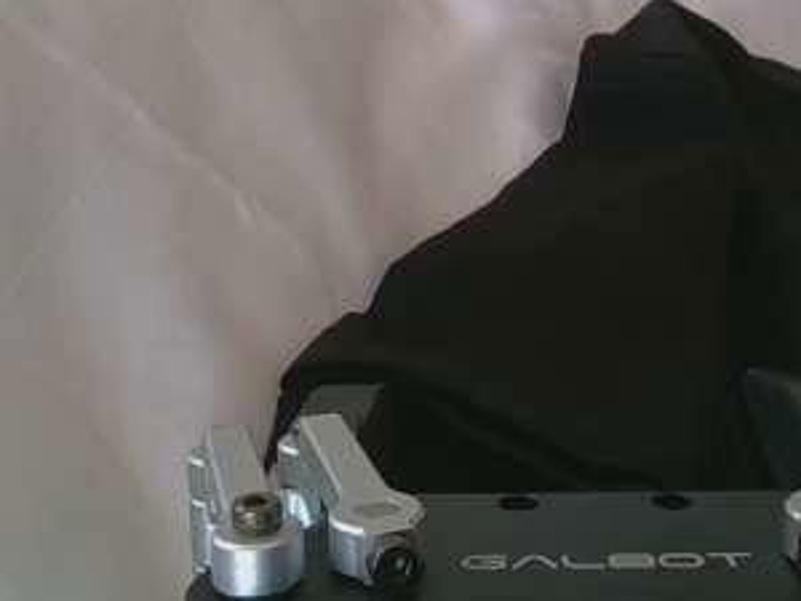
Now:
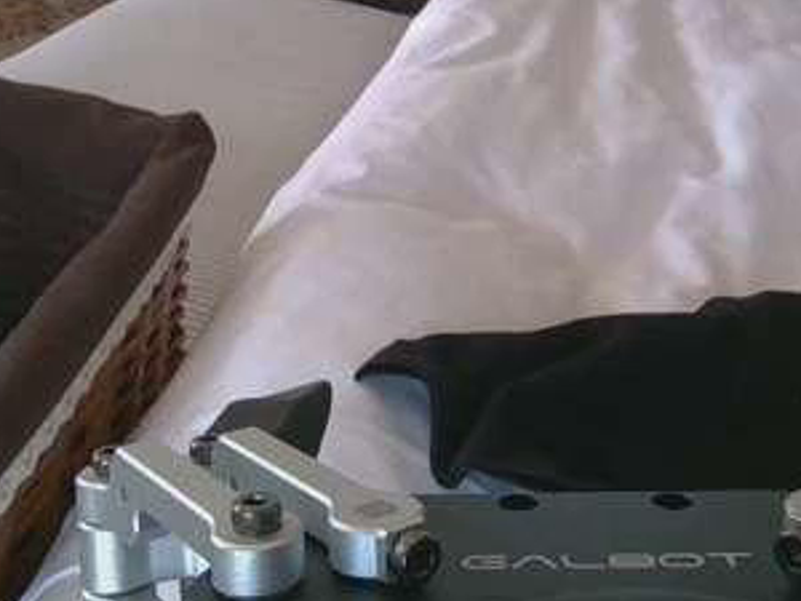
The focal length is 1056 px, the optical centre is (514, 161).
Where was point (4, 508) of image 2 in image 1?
out of view
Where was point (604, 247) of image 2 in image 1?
out of view
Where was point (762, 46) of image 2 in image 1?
out of view
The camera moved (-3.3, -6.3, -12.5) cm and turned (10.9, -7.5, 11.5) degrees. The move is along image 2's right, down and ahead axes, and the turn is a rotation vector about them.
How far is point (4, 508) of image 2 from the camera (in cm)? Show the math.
Match in image 1: out of view, so can't triangulate
Depth ≈ 32.7 cm
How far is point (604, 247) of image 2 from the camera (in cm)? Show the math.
Match in image 1: out of view, so can't triangulate
Depth ≈ 59.1 cm
